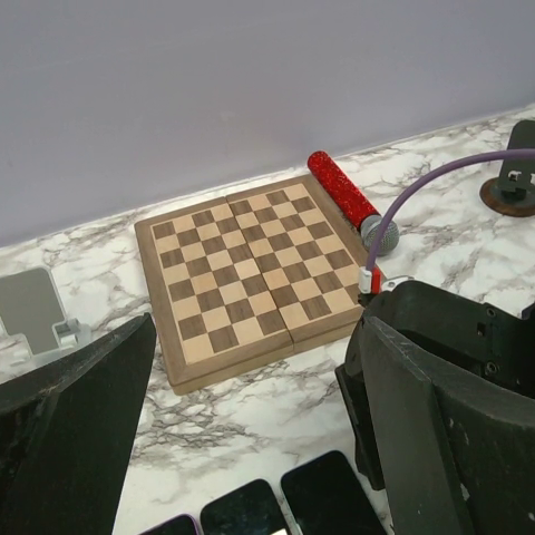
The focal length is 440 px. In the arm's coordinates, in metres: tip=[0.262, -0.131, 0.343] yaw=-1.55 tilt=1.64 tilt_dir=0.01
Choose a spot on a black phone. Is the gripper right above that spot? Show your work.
Black phone: at (247, 512)
Going straight down, the gripper lands: below the image
Gap right in the image ≈ -0.034 m
Gap up in the image ≈ 0.027 m
Image right, in the arm's axes = (cos(yaw), sin(yaw)) = (cos(-1.55), sin(-1.55)) = (0.021, -1.000)
Image up, in the arm's axes = (-sin(yaw), cos(yaw)) = (1.000, 0.021)
Move = gap right × image right + gap up × image up = -0.034 × (0.021, -1.000) + 0.027 × (1.000, 0.021) = (0.026, 0.035) m
Goal = tip + move = (0.262, -0.131) + (0.026, 0.035) = (0.288, -0.096) m
Distance to move = √(0.026² + 0.035²) = 0.044 m
Lined up (within 0.02 m)? 0.044 ≥ 0.02, so no
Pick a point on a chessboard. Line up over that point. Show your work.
Chessboard: at (251, 270)
Going straight down, the gripper lands: below the image
Gap right in the image ≈ -0.039 m
Gap up in the image ≈ 0.311 m
Image right, in the arm's axes = (cos(yaw), sin(yaw)) = (cos(-1.55), sin(-1.55)) = (0.021, -1.000)
Image up, in the arm's axes = (-sin(yaw), cos(yaw)) = (1.000, 0.021)
Move = gap right × image right + gap up × image up = -0.039 × (0.021, -1.000) + 0.311 × (1.000, 0.021) = (0.310, 0.046) m
Goal = tip + move = (0.262, -0.131) + (0.310, 0.046) = (0.572, -0.085) m
Distance to move = √(0.310² + 0.046²) = 0.313 m
Lined up to begin with (within 0.02 m)? 0.313 ≥ 0.02, so no
